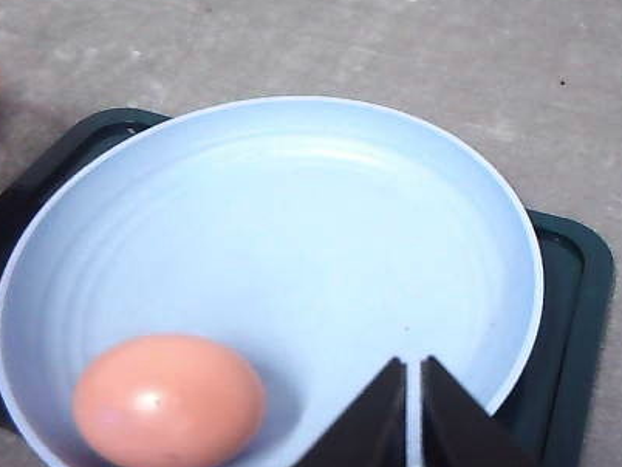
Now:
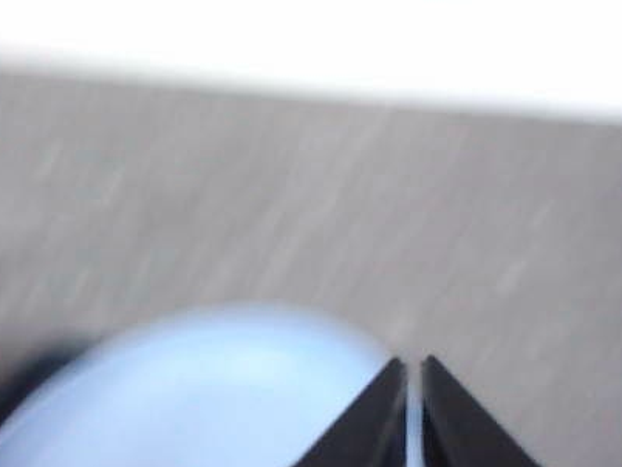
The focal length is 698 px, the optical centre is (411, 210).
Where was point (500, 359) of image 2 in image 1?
[620, 180]
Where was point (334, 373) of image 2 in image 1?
[430, 177]
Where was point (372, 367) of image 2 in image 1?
[476, 174]
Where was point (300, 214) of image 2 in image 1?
out of view
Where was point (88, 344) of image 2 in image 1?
[150, 122]
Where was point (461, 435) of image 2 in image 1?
on the gripper
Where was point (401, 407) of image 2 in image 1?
on the gripper
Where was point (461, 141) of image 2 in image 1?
out of view
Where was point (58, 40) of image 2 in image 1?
out of view
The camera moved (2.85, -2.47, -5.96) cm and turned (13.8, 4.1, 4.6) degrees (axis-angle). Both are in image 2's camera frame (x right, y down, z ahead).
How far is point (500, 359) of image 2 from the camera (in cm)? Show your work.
In image 1: (620, 180)
Lens distortion: small
With the camera's turn undone = (620, 180) rotated by (-13.8, -4.1, -4.6) degrees = (573, 334)
Disparity in x = 573 - 500 = 73 px
Pixels from centre = 573 - 411 = 162 px
Depth = (focal length * move right - pixels from centre * move ahead) / disparity = (698 * 2.85 - 162 * (-5.96)) / 73 = (1989.3 - (-965.52)) / 73 = 2954.82 / 73 = 40.5 cm
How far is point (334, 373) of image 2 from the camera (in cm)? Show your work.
In image 1: (430, 177)
Lens distortion: small
With the camera's turn undone = (430, 177) rotated by (-13.8, -4.1, -4.6) degrees = (384, 347)
Disparity in x = 384 - 334 = 50 px
Pixels from centre = 384 - 411 = -27 px
Depth = (focal length * move right - pixels from centre * move ahead) / disparity = (698 * 2.85 - (-27) * (-5.96)) / 50 = (1989.3 - 160.92) / 50 = 1828.38 / 50 = 36.6 cm
